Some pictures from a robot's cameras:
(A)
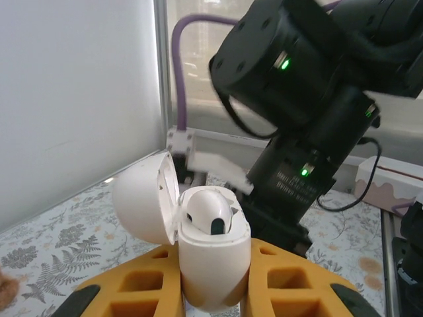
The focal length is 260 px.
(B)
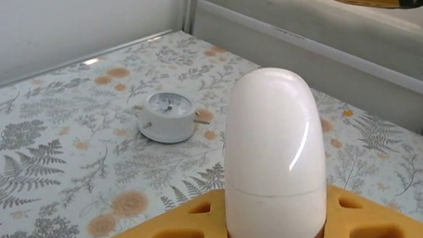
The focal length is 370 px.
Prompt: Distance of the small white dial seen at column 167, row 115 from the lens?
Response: 0.541 m

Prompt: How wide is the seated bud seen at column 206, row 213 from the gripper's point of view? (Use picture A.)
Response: 0.013 m

